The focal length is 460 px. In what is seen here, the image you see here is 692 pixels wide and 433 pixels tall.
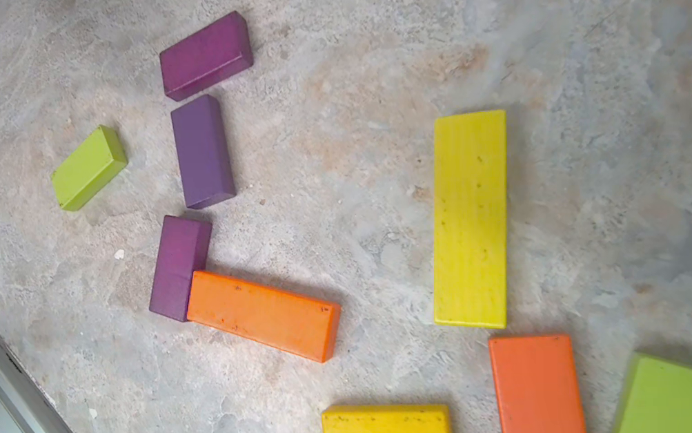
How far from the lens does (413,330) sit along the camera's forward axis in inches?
9.79

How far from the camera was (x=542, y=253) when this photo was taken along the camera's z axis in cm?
23.7

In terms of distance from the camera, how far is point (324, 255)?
266 millimetres

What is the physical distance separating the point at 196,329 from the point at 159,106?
149 mm

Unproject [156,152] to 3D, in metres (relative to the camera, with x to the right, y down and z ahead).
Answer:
(-0.135, -0.042, 0.308)

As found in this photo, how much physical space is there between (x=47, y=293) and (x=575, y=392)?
1.143ft

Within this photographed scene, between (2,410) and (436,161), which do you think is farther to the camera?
(2,410)

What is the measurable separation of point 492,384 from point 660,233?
8.8 cm

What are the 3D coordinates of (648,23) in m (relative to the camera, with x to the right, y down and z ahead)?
(0.120, -0.074, 0.237)

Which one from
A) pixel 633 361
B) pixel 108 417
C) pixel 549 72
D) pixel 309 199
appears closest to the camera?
pixel 633 361

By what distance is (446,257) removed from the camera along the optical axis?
0.23m

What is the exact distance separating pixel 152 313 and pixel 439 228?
0.632ft

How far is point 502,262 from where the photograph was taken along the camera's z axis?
0.746ft

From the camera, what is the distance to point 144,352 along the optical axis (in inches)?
11.62

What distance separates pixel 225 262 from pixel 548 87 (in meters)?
0.19

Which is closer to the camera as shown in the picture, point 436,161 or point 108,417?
point 436,161

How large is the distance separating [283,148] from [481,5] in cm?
11.9

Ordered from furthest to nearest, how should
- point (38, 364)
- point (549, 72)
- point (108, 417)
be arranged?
point (38, 364) → point (108, 417) → point (549, 72)

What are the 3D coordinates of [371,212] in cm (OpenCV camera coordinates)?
(1.0, -0.1, 26.0)

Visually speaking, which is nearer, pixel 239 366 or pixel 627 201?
pixel 627 201

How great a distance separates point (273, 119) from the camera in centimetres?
28.4

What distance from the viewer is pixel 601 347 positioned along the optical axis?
228 millimetres

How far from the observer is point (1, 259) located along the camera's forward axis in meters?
0.35
